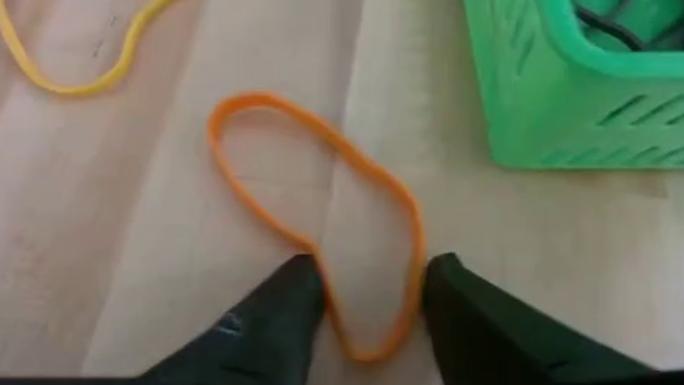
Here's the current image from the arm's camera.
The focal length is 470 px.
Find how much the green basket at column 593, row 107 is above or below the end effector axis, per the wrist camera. Move 1.6 inches up.
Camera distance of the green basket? Close to 3.7 inches.
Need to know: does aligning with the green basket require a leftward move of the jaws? no
